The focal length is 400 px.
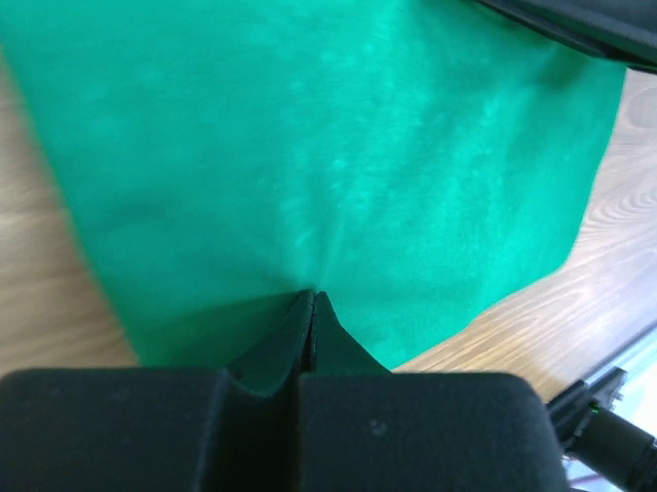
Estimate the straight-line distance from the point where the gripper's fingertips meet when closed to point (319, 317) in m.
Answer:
0.034

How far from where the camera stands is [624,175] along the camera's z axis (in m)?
0.297

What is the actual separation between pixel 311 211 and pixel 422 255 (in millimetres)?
60

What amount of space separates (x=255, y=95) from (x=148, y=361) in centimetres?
8.7

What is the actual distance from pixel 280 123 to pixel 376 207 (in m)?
0.048

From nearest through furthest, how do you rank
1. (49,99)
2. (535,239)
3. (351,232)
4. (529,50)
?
1. (49,99)
2. (351,232)
3. (529,50)
4. (535,239)

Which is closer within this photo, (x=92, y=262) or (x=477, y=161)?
(x=92, y=262)

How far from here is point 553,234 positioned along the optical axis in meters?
0.257

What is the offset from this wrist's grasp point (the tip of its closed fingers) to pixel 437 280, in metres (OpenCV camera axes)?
(0.056, -0.005, 0.037)

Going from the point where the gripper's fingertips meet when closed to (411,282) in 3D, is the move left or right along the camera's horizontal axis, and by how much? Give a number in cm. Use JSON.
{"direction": "right", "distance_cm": 4.1}

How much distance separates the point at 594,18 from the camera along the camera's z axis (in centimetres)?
10.9

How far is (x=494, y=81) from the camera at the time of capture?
0.552ft

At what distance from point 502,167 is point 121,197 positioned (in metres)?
0.167

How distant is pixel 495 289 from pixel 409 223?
10.5 cm

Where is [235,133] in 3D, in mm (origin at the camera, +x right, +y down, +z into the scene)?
(-27, -33, 114)

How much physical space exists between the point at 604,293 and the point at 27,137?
1.376 ft

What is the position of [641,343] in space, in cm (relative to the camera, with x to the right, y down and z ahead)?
(38.7, 11.6, 49.6)

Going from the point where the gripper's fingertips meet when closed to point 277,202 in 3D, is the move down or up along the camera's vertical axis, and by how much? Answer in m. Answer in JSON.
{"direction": "up", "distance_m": 0.034}

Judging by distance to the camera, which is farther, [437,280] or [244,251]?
[437,280]

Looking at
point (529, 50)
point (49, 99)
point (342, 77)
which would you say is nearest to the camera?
point (49, 99)

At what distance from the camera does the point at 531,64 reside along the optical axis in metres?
0.179

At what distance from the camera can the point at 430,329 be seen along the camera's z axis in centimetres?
20.9

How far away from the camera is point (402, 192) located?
0.154m

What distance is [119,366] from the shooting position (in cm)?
12.3

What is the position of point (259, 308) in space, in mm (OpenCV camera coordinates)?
(-24, 19, 137)

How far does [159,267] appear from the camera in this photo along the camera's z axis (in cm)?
11.5

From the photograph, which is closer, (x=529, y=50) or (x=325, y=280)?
(x=325, y=280)
